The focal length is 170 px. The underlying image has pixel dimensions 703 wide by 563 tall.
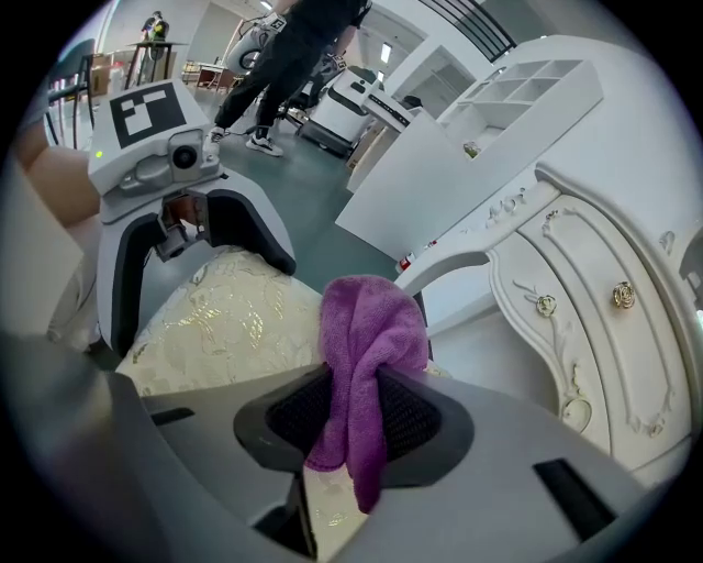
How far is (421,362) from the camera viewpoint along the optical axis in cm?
11.4

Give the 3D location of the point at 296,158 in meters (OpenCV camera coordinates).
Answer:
(-0.515, -1.098, 1.233)

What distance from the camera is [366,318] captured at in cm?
11.5

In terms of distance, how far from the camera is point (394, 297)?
0.12 metres

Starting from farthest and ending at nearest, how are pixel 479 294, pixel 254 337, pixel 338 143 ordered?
pixel 338 143
pixel 479 294
pixel 254 337

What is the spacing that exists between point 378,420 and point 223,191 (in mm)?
202

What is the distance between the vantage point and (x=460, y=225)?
0.85 meters

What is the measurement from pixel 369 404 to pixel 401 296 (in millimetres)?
79

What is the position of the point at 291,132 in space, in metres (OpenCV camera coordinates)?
(-0.767, -1.845, 1.560)

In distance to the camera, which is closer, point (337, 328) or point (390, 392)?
point (390, 392)

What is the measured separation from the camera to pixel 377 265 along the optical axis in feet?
3.33

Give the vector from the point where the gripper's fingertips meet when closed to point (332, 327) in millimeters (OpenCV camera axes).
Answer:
(-8, -21, 9)

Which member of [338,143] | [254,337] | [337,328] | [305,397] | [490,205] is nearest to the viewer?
[305,397]

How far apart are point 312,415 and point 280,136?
7.256ft

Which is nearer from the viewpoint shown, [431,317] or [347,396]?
[347,396]

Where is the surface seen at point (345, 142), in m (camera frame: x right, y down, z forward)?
(-0.102, -1.685, 1.650)

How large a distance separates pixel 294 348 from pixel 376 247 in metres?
1.04

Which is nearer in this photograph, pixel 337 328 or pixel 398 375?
pixel 398 375

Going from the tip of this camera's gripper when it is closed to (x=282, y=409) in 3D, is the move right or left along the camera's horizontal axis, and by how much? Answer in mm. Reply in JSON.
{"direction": "left", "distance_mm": 23}

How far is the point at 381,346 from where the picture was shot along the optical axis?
0.10 metres

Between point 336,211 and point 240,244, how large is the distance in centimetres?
105.9

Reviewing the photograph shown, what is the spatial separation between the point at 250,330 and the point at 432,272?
38.9 cm

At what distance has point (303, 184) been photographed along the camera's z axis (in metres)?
1.08

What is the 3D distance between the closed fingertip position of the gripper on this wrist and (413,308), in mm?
65

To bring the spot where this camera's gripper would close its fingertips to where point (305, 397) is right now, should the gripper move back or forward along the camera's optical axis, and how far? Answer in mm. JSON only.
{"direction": "back", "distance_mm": 35}

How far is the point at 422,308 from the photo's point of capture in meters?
0.89

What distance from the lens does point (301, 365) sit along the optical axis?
0.332 feet
